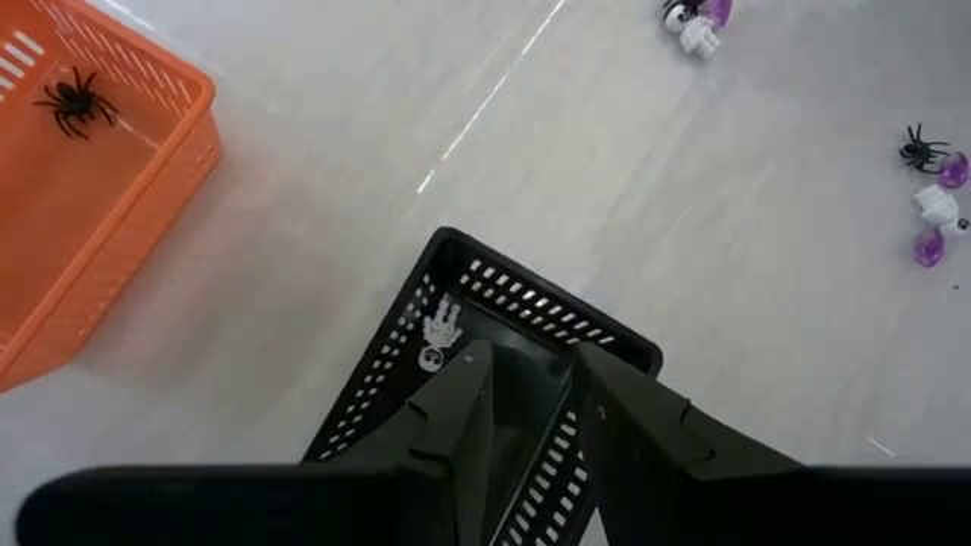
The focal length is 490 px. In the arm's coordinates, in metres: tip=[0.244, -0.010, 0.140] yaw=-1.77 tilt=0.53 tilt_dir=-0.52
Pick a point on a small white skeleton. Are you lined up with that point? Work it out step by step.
Small white skeleton: pixel (440, 329)
Going straight down, the gripper lands at: (459, 357)
Error right in the image ~ -0.011 m
Error up in the image ~ 0.014 m
Image right, in the arm's axes = (cos(yaw), sin(yaw)) = (cos(-1.77), sin(-1.77)) = (-0.198, -0.980)
Image up, in the arm's axes = (-sin(yaw), cos(yaw)) = (0.980, -0.198)
Move = error right * image right + error up * image up = -0.011 * (-0.198, -0.980) + 0.014 * (0.980, -0.198) = (0.016, 0.008) m
Target = tip + move = (0.244, -0.010) + (0.016, 0.008) = (0.260, -0.002) m
Distance to move = sqrt(0.016**2 + 0.008**2) = 0.018 m
Lined up (within 0.02 m)? 0.018 < 0.02, so yes
